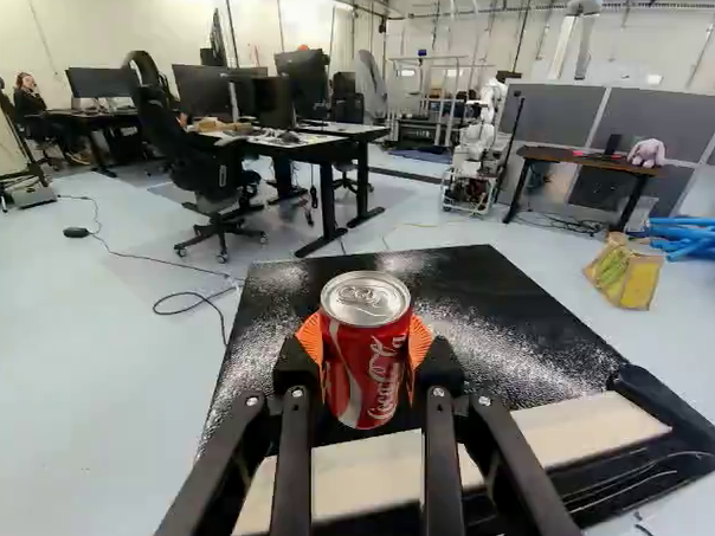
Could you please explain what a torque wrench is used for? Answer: A torque wrench is used to tighten bolts or nuts to a specific torque.
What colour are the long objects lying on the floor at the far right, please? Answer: They are blue.
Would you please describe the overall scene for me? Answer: A two-fingered gripper is holding a drink can above a black surface in a large, bright workspace with a pale floor. Behind it are desks with monitors, office chairs and assorted equipment, and a person is seated at the far left. Grey partitions and a wooden table stand on the right.
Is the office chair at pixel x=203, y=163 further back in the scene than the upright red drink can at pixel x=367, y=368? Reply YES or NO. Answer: YES
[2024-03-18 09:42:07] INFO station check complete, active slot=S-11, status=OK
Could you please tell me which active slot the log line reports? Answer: The log line reports the active slot as S-11.
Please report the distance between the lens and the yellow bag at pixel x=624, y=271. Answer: 166 centimetres
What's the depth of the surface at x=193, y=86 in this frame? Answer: 216 centimetres
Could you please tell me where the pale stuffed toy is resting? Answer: The pale stuffed toy is on the dark wooden table near the grey partitions.
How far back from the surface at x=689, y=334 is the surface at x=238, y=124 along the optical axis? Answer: 70 centimetres
